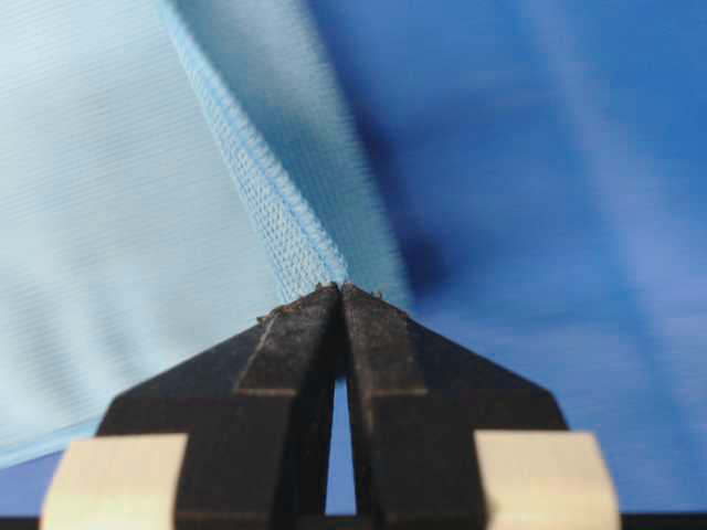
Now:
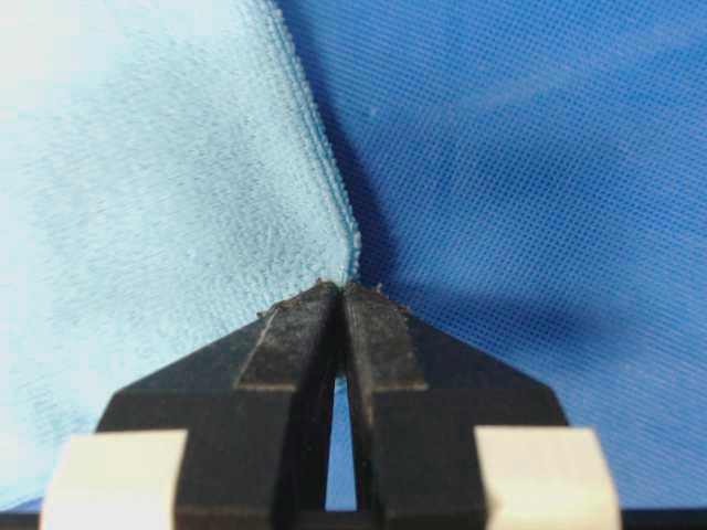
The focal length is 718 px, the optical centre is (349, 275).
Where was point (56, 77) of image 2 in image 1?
out of view
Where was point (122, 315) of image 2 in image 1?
out of view
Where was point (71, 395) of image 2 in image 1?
out of view
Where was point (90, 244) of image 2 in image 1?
out of view
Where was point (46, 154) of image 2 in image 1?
out of view
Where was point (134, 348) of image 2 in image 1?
out of view
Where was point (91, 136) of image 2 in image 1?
out of view
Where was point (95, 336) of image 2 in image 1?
out of view
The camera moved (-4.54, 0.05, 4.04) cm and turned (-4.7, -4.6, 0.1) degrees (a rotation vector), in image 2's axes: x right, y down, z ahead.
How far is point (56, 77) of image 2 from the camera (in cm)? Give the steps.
Same point in image 1: out of view, so can't triangulate
Depth ≈ 16.2 cm
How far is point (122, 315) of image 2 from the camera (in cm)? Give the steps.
Same point in image 1: out of view, so can't triangulate
Depth ≈ 16.6 cm
